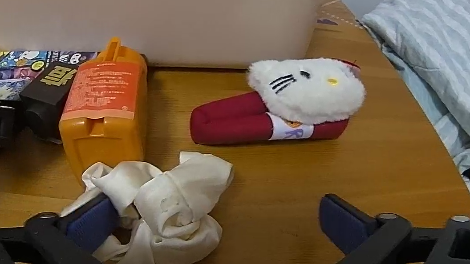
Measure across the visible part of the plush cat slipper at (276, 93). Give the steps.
True span ≈ 4.8 cm
Edges: (275, 60), (279, 139)
Apparent span = sqrt((279 - 275)^2 + (139 - 60)^2) = 79 px
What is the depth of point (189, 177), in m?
0.121
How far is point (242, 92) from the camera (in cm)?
24.4
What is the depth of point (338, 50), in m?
0.307
